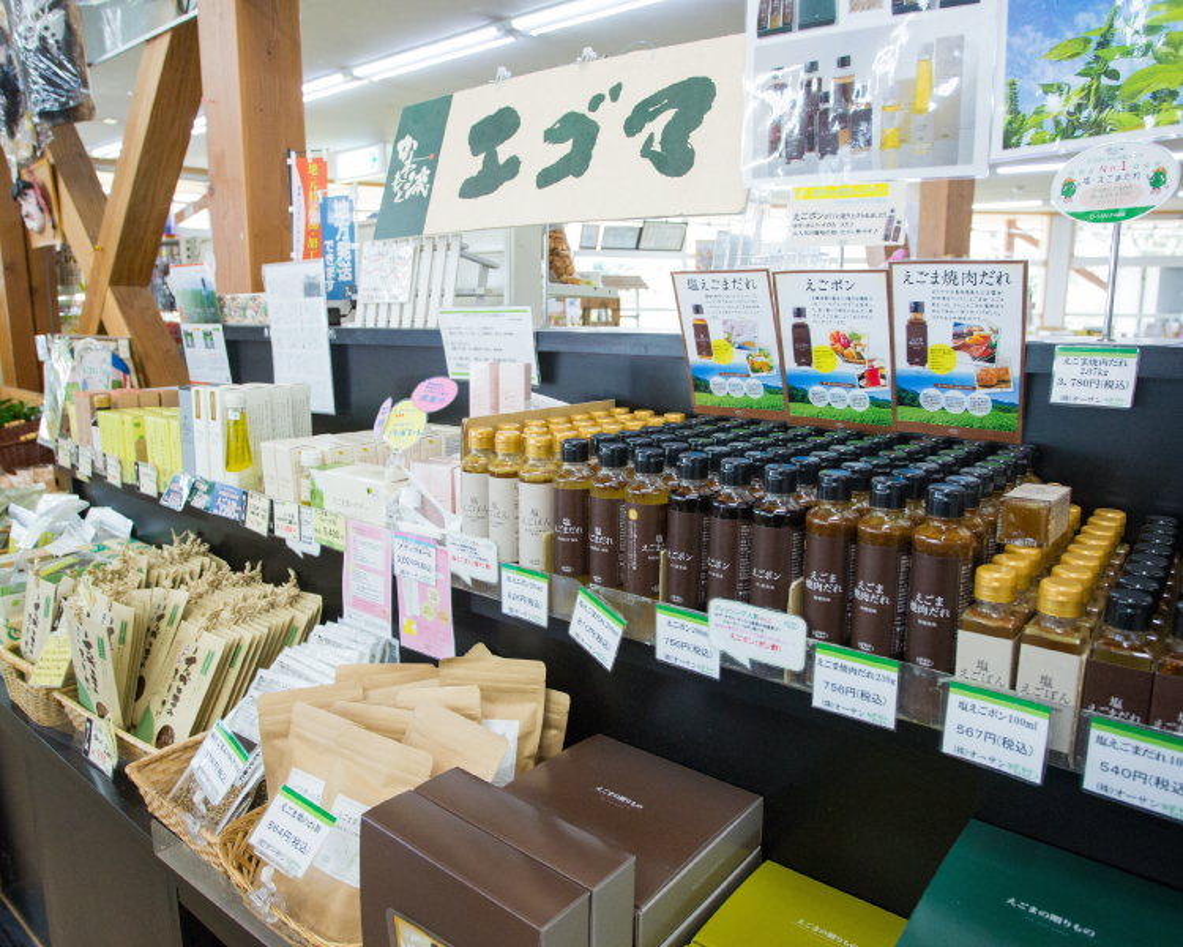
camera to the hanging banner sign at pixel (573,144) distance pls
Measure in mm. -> Maybe 1437 mm.
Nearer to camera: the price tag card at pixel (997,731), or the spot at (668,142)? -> It's the price tag card at pixel (997,731).
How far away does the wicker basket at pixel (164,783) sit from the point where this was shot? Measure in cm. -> I'd say 133.0 cm.
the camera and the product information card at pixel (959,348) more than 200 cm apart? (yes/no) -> No
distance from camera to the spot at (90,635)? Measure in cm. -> It's roughly 146.7 cm from the lens.
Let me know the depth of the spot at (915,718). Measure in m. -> Close to 0.844 m.
